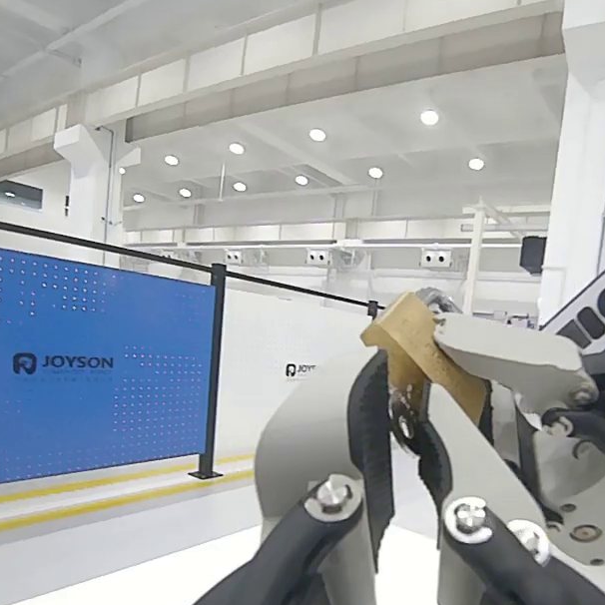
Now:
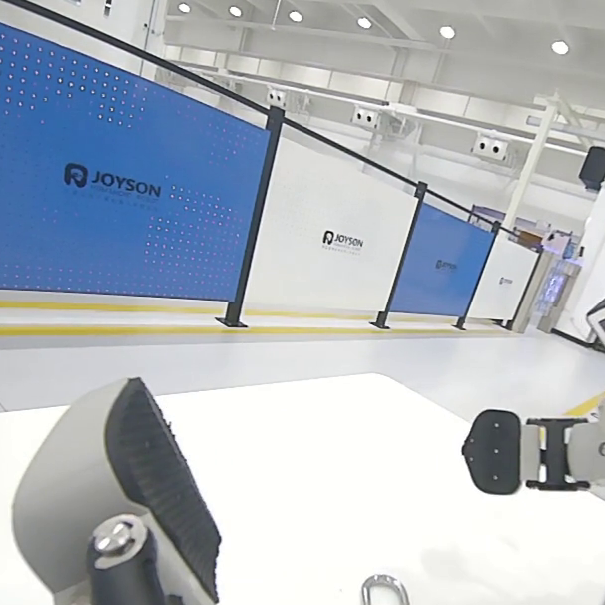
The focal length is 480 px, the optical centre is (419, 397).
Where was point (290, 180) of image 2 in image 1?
[245, 326]
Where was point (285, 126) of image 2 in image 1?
[229, 279]
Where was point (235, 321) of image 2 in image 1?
[209, 472]
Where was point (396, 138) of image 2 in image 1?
[349, 268]
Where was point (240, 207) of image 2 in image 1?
[197, 360]
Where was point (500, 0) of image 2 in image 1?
[415, 137]
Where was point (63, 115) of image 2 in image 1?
[7, 310]
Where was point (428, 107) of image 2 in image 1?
[373, 237]
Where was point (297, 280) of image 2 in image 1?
[267, 418]
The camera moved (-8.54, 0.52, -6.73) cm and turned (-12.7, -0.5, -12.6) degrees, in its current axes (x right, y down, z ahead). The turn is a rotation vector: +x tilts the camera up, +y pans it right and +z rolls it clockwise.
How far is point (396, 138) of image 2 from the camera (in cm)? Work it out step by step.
Match in image 1: (349, 268)
Lens distortion: small
With the camera's turn undone = (349, 268) rotated by (12.7, 0.5, 12.6) degrees = (392, 132)
Disparity in y = 132 − 138 = -6 px, too small to triangulate
Depth ≈ 752.6 cm
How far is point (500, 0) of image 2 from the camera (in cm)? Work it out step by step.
Match in image 1: (415, 137)
Lens distortion: too large to triangulate
Depth ≈ 677.1 cm
